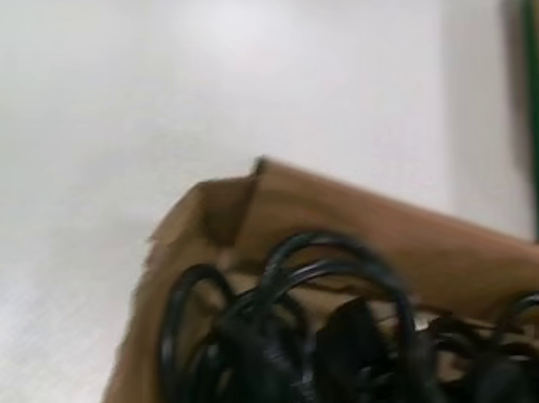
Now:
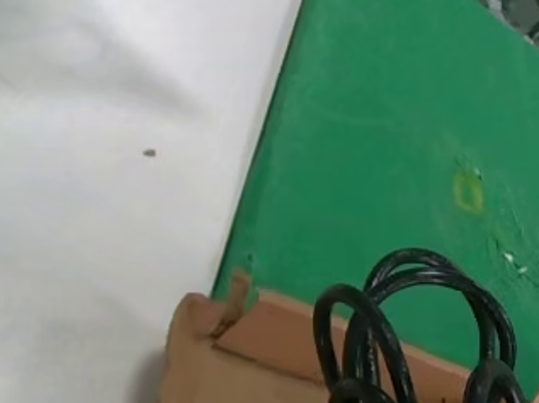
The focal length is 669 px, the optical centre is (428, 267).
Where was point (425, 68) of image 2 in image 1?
out of view
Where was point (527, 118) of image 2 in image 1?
out of view
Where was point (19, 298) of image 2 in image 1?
out of view
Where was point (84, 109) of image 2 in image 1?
out of view
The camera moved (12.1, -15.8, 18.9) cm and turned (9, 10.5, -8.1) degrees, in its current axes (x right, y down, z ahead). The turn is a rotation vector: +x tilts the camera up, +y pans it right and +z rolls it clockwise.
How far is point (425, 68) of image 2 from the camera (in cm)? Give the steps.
Match in image 1: out of view, so can't triangulate
Depth by eye ≈ 60.0 cm
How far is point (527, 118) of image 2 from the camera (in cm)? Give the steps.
Match in image 1: out of view, so can't triangulate
Depth by eye ≈ 68.3 cm
